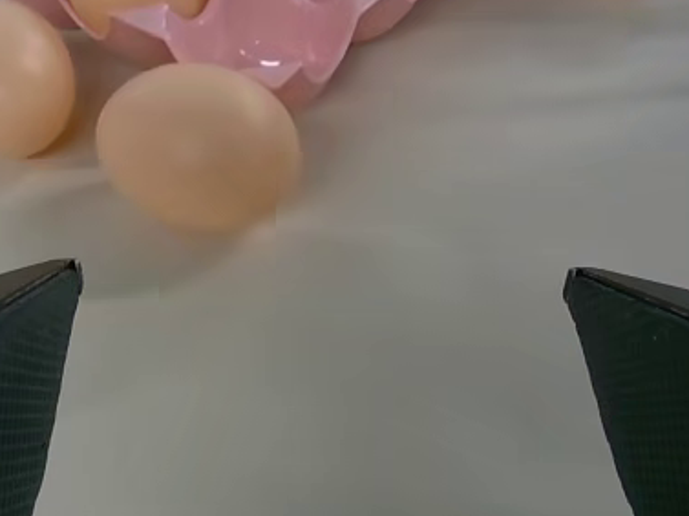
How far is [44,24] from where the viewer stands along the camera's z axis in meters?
0.18

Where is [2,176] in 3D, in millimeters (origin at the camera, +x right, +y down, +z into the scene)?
(-99, -24, 201)

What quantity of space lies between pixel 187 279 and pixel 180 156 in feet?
0.12

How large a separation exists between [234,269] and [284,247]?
0.01 m

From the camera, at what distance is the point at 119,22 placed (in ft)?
0.60

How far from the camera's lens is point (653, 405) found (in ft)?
0.28

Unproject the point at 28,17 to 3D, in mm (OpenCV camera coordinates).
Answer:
(-81, -62, 177)

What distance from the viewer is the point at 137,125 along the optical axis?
15.7 cm

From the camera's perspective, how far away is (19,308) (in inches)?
2.92

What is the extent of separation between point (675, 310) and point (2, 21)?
6.54 inches

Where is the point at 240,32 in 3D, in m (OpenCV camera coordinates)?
(-0.030, -0.064, 0.201)

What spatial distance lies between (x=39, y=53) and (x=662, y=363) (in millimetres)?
157

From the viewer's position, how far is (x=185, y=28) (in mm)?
192

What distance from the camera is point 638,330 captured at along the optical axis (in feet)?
0.29

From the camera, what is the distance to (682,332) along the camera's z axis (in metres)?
0.08

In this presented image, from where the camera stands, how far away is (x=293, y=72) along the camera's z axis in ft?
0.60
